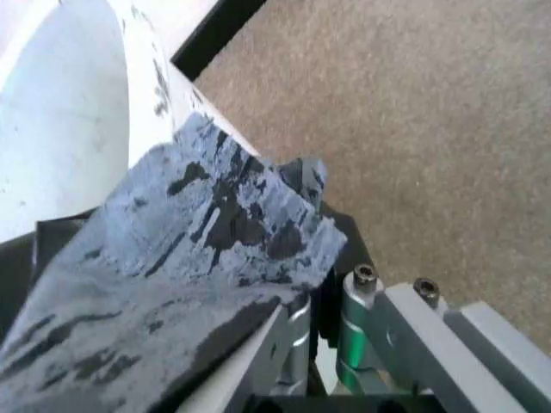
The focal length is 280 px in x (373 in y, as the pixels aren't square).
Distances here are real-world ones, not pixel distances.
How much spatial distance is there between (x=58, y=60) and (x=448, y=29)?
35.0 centimetres

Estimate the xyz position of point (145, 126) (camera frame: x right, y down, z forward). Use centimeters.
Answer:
(-3.4, -1.7, 7.5)

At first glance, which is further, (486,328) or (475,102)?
(475,102)

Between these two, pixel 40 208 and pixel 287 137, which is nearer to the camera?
pixel 40 208

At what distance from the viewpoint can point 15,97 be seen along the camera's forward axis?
194 millimetres

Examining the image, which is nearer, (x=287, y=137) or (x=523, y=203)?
(x=523, y=203)

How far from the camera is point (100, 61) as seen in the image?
17.8 cm

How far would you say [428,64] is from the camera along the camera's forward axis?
29.4 centimetres

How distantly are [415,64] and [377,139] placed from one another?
7.3cm

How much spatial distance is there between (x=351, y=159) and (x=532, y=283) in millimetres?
177

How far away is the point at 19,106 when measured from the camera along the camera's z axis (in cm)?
19.7

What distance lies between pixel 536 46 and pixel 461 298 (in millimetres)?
182

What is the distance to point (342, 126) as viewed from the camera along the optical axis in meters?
0.334

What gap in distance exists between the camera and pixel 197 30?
46.1 cm

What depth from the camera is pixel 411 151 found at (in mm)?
286

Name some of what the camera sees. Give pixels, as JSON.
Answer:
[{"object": "bag", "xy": [198, 249]}]

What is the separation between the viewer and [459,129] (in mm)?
267

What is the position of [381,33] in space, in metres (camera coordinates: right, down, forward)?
(0.130, -0.156, 0.329)
